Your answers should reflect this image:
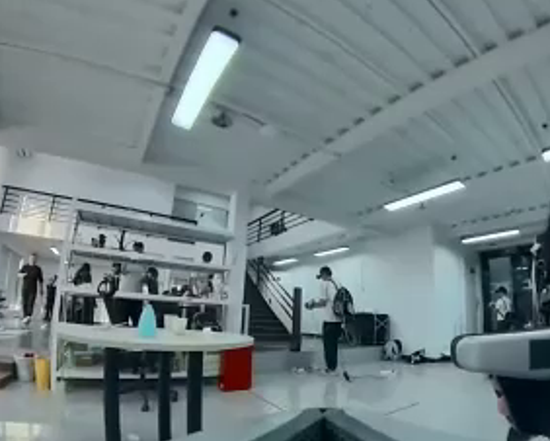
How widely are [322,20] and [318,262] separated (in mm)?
5850

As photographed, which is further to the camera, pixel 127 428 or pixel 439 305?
pixel 439 305

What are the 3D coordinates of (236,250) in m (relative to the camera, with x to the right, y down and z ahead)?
(-0.520, 0.403, 3.986)

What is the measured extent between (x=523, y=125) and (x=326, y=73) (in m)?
2.16

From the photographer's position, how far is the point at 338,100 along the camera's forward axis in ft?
9.07

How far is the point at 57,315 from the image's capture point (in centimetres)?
253.6

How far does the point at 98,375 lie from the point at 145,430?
54.00 inches

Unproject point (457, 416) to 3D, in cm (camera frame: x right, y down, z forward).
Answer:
(159.2, 170.2, 191.8)

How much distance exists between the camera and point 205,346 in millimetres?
1052

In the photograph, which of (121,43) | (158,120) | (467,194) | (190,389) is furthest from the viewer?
(467,194)

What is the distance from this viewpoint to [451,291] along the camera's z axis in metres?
5.30

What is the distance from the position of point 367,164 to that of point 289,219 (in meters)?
3.49

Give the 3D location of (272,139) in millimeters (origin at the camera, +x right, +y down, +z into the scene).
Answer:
(-43, -972, 3539)

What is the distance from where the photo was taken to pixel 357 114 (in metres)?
2.91

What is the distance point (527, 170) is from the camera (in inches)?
125.42

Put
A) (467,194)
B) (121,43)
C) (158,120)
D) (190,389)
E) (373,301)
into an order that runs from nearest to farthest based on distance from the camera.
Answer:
1. (190,389)
2. (121,43)
3. (158,120)
4. (467,194)
5. (373,301)

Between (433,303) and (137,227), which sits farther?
(433,303)

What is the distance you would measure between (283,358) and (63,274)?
10.445 ft

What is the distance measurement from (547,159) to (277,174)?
3.42 m

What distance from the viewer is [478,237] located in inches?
208.43

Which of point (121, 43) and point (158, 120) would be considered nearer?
point (121, 43)

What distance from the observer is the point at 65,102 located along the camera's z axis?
2.87 meters

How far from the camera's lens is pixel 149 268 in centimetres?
397.0
